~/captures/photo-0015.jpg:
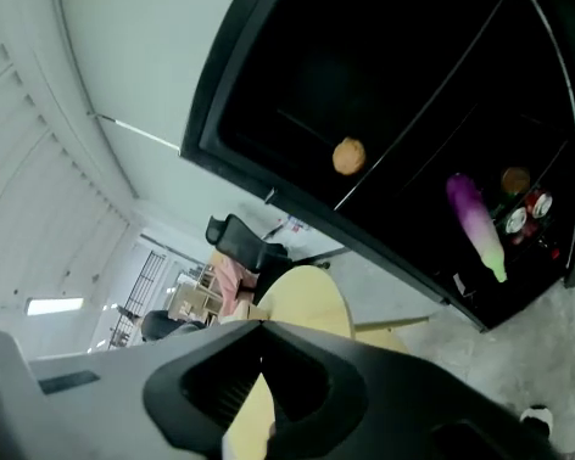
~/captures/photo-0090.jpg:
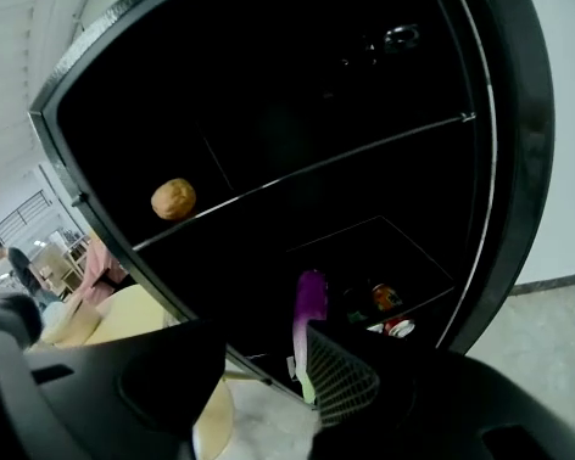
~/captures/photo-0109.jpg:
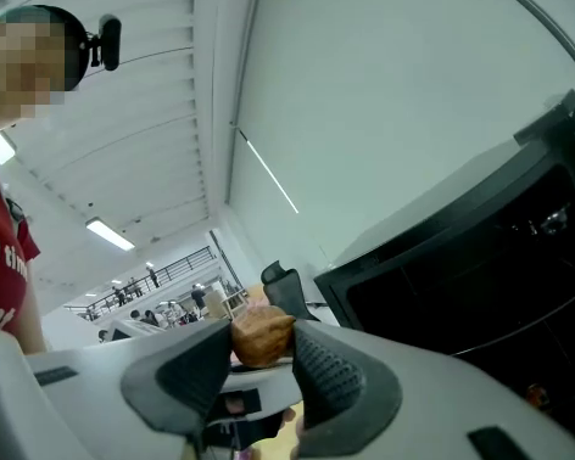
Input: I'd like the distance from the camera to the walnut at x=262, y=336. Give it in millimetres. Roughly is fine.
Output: 96
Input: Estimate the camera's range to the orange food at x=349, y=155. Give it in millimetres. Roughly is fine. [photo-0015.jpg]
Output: 170
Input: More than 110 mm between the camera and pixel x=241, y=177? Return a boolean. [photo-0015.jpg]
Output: True
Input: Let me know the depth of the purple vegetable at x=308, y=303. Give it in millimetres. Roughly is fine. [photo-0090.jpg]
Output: 218
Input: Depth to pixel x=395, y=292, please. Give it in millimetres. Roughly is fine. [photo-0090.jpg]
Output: 364
